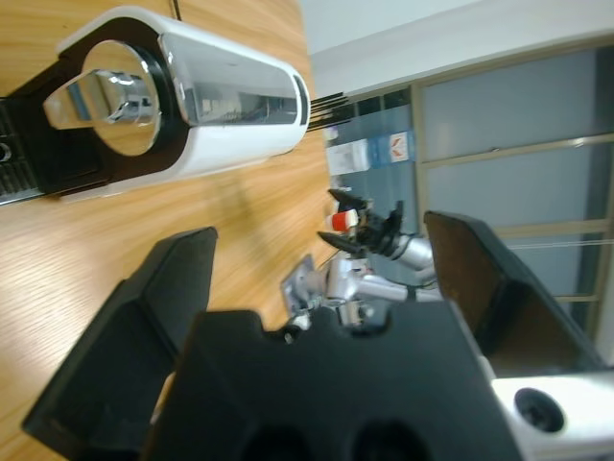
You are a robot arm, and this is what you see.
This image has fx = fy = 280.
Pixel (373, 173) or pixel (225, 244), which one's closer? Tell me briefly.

That's pixel (225, 244).

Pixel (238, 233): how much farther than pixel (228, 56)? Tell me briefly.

Estimated 34.9 cm.

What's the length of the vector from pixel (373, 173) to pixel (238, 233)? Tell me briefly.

It's about 171.2 cm.

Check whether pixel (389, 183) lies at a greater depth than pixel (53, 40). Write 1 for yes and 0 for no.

1

